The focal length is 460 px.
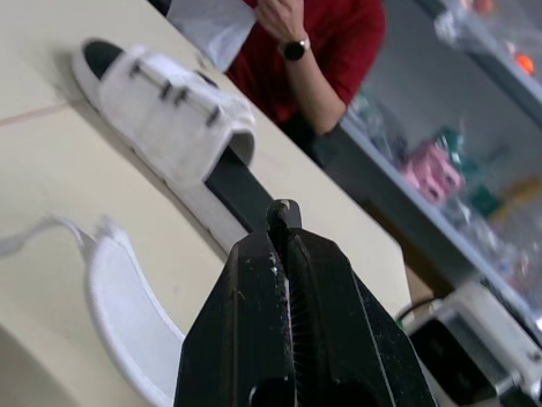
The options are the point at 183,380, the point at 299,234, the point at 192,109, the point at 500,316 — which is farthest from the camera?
the point at 192,109

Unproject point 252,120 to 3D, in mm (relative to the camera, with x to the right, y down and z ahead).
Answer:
(-15, -64, 354)

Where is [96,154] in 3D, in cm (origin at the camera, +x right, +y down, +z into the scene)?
(-11.5, -3.2, 29.3)

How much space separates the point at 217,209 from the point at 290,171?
0.274m

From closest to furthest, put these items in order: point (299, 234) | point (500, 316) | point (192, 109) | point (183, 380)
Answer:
point (183, 380) < point (299, 234) < point (500, 316) < point (192, 109)

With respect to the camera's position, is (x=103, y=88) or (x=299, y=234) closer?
(x=299, y=234)

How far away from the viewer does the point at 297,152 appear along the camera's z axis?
720mm

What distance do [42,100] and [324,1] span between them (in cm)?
78.2

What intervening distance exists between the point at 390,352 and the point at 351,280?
14mm

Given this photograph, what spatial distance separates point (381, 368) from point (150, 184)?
0.278 metres

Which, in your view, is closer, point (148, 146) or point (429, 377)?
point (429, 377)

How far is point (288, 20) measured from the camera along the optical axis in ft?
2.806

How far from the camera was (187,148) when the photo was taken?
324 millimetres

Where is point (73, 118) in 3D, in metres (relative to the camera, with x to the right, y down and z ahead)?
(-0.135, -0.058, 0.301)

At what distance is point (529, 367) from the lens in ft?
0.638

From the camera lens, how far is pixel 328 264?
3.04 inches

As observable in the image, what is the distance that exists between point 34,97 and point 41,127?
28 millimetres

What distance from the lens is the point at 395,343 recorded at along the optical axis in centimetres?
6.6

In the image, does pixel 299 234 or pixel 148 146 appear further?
pixel 148 146

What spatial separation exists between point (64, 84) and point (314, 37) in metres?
0.736

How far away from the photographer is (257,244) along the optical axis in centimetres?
8.6

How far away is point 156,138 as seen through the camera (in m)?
0.323

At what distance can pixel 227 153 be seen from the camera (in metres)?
0.386
